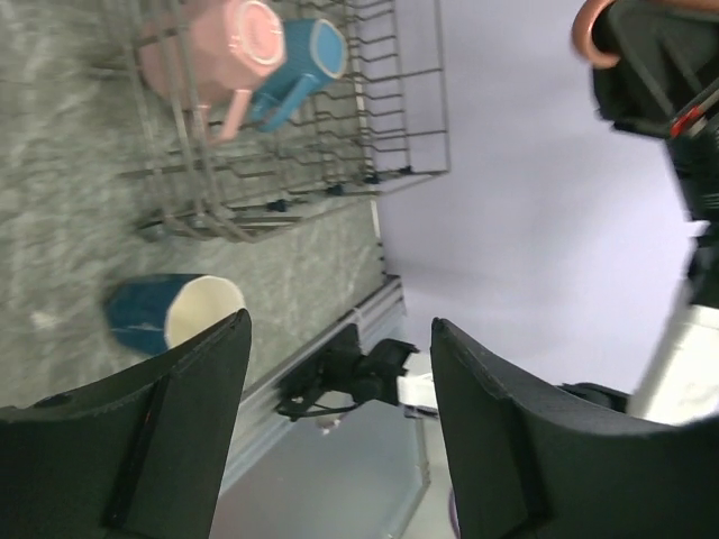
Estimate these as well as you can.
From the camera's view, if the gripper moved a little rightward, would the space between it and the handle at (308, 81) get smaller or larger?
Larger.
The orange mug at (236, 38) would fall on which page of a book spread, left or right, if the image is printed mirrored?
Right.
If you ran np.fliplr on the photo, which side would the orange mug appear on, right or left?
Right.
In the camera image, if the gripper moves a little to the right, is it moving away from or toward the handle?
Away from.
